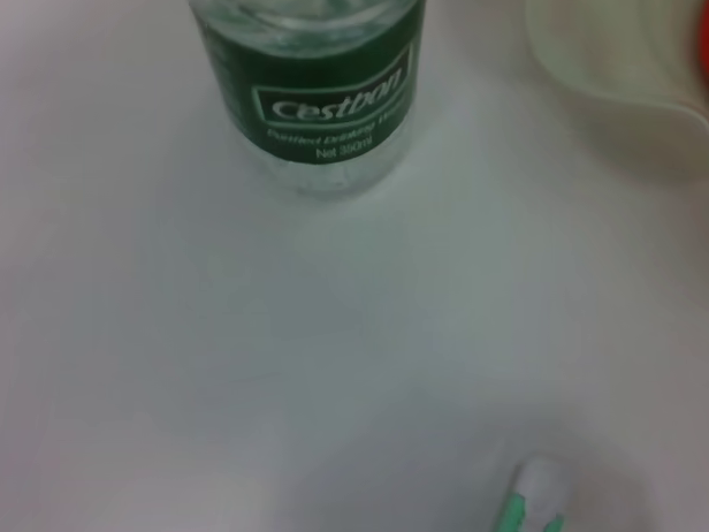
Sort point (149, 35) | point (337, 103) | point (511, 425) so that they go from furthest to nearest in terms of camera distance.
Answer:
point (149, 35)
point (511, 425)
point (337, 103)

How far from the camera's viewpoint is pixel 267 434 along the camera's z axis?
0.205 meters

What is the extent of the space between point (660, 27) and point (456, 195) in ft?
0.320

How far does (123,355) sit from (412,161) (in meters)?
0.111

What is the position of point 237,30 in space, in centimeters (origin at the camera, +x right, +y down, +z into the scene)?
(-2.5, -5.1, 15.3)

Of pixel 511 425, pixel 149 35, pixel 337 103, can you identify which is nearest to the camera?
pixel 337 103

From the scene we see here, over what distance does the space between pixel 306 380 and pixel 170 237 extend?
0.211 feet

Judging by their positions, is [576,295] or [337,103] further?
[576,295]

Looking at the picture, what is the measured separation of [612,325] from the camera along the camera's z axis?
0.214 m

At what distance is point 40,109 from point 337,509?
164 millimetres

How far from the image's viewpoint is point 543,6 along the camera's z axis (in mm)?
241

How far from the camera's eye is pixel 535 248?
0.222m

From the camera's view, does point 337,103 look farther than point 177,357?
No

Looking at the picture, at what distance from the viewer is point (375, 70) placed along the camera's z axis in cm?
16.6

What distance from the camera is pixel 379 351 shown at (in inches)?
8.37

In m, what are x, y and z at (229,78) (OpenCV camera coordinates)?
(-0.031, -0.046, 0.173)

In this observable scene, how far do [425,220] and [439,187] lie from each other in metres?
0.013

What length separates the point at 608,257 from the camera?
8.71 inches

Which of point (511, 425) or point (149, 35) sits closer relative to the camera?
point (511, 425)

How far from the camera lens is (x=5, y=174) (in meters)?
0.234

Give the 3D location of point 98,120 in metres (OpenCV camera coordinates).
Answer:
(-0.087, -0.049, 0.239)

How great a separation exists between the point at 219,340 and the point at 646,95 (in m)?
0.163

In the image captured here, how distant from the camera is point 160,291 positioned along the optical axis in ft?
0.721
